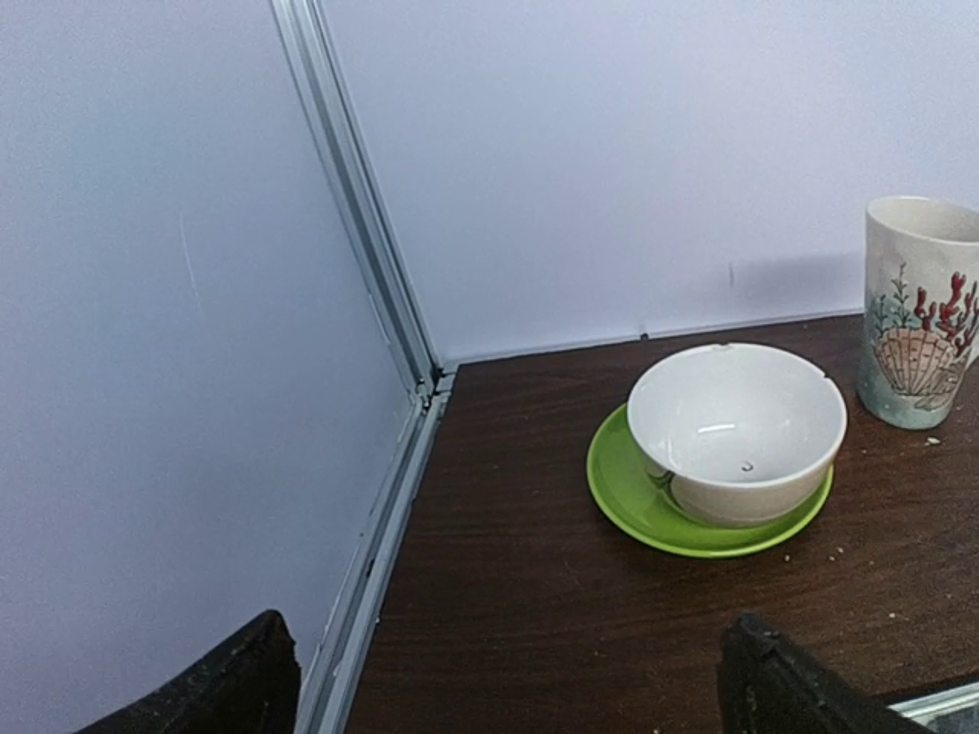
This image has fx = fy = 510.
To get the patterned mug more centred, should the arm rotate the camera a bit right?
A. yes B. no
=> A.
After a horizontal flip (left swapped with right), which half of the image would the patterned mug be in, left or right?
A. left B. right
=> A.
